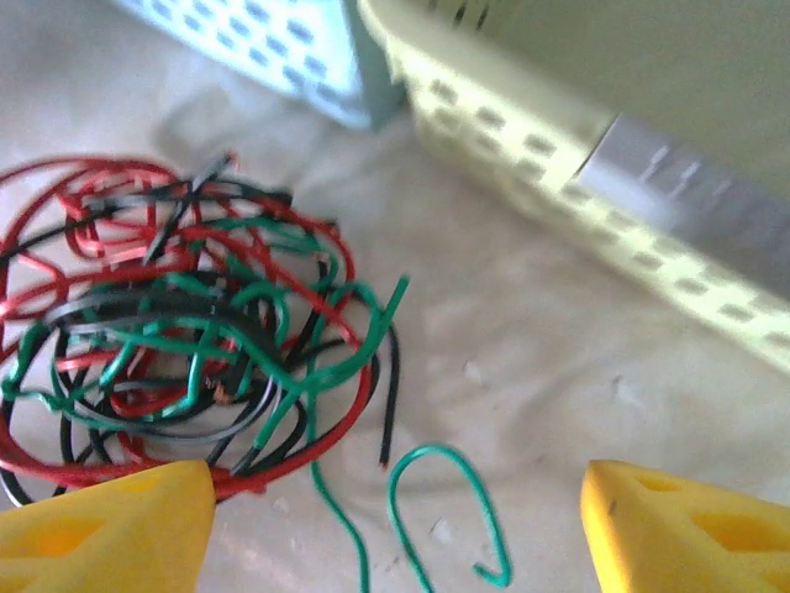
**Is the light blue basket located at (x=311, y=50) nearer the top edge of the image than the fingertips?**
Yes

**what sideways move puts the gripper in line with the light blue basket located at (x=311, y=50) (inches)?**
Left 0.9 in

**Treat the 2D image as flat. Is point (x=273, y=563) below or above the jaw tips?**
Below

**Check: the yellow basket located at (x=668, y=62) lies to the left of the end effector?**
No

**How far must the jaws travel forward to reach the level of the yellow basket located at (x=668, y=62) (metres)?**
0.131 m

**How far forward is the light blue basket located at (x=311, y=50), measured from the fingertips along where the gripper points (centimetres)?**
8.5 cm

